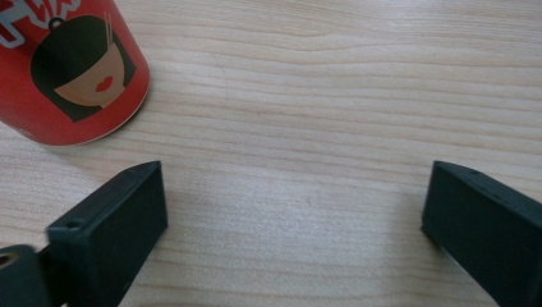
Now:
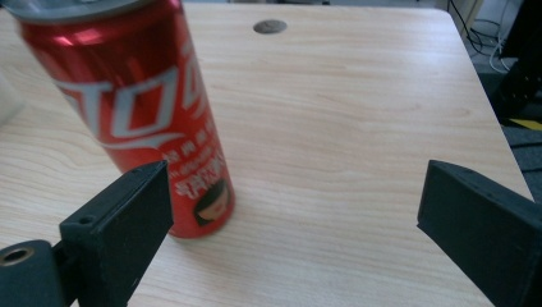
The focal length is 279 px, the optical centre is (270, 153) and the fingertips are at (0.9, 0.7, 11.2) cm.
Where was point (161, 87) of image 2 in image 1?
out of view
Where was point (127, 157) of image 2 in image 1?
out of view
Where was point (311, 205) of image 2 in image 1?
[277, 84]
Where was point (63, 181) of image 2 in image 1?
out of view
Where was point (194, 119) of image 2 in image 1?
out of view
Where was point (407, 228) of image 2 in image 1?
[425, 113]
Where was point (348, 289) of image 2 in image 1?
[337, 208]
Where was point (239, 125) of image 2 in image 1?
out of view
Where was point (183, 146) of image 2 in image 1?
out of view
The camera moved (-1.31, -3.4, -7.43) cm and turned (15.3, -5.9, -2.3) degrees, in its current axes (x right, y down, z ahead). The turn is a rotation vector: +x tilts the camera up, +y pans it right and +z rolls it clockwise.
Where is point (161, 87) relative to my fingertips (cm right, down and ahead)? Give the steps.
Same point in image 1: out of view, so can't triangulate
Depth: about 10.8 cm
Right of the camera = (x - centre x) * depth / focal length = (161 - 270) * 10.8 / 279 = -4.2 cm
Down from the camera = (y - centre y) * depth / focal length = (87 - 153) * 10.8 / 279 = -2.6 cm
Offset = (right, down, depth) - fingertips = (-4.2, -2.6, 10.8) - (0.9, 0.7, 11.2) = (-5.1, -3.3, -0.4) cm
Between the fingers? no
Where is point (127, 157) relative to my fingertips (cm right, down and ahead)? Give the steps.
Same point in image 1: out of view, so can't triangulate
Depth: about 12.5 cm
Right of the camera = (x - centre x) * depth / focal length = (127 - 270) * 12.5 / 279 = -6.4 cm
Down from the camera = (y - centre y) * depth / focal length = (157 - 153) * 12.5 / 279 = 0.2 cm
Offset = (right, down, depth) - fingertips = (-6.4, 0.2, 12.5) - (0.9, 0.7, 11.2) = (-7.3, -0.5, 1.3) cm
Between the fingers? no
